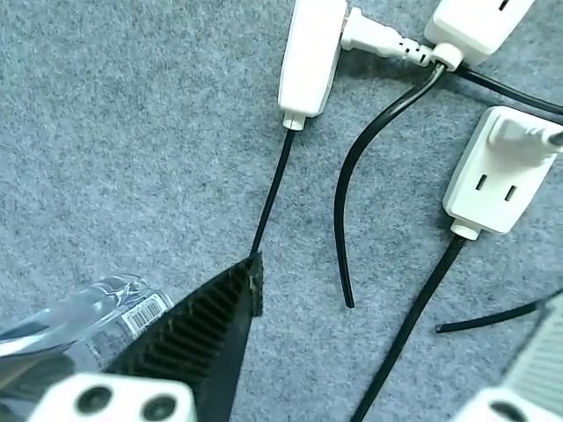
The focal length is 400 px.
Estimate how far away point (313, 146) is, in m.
0.194
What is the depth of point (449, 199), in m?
0.168
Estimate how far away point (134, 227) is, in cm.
22.9
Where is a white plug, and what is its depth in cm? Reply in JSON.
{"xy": [515, 145], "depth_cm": 14.4}
